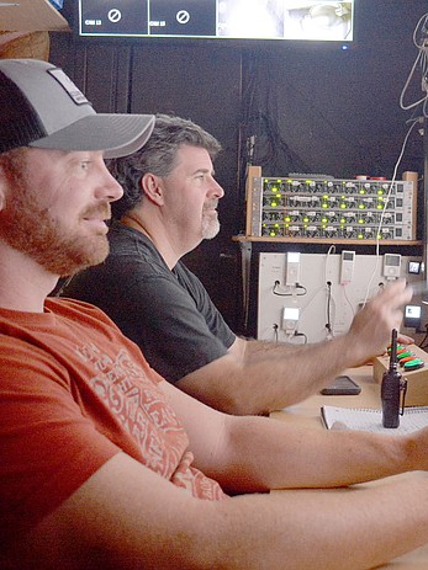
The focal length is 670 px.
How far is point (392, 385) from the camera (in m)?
1.417
